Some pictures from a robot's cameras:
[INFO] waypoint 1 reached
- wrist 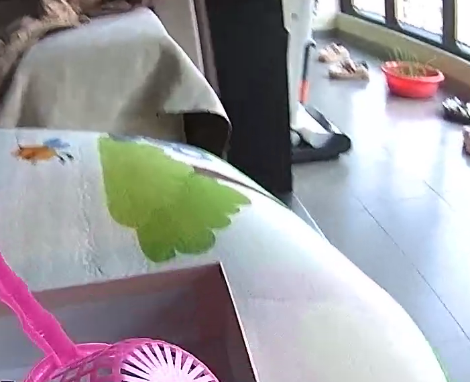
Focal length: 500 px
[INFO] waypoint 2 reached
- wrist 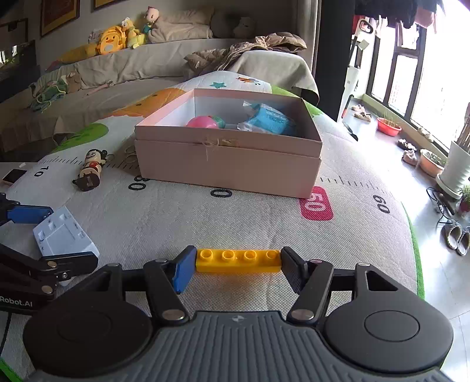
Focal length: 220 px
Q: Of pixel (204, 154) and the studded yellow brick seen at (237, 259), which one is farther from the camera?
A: Pixel (204, 154) is further.
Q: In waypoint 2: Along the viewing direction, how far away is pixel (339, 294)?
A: 136 millimeters from the camera.
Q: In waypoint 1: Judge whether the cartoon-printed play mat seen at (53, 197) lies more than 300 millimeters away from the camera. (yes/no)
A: Yes
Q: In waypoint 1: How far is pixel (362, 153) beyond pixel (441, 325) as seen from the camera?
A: 817 millimeters behind.
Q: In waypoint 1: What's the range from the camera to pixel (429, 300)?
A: It's 1190 millimeters away.
